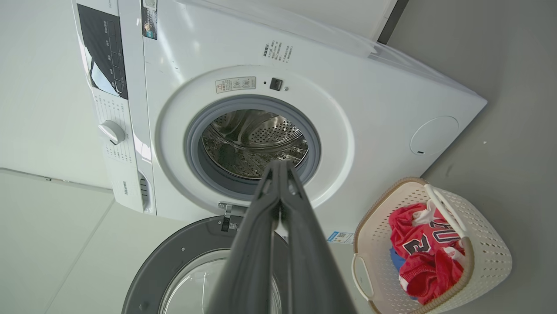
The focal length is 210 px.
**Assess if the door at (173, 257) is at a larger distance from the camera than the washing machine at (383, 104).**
Yes

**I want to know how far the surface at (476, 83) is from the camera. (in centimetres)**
51.6 cm

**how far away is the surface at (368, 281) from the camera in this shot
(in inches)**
21.5 in

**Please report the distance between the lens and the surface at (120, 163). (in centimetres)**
55.3 cm

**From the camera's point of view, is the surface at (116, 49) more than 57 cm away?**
No

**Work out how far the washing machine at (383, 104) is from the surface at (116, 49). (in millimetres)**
528 mm

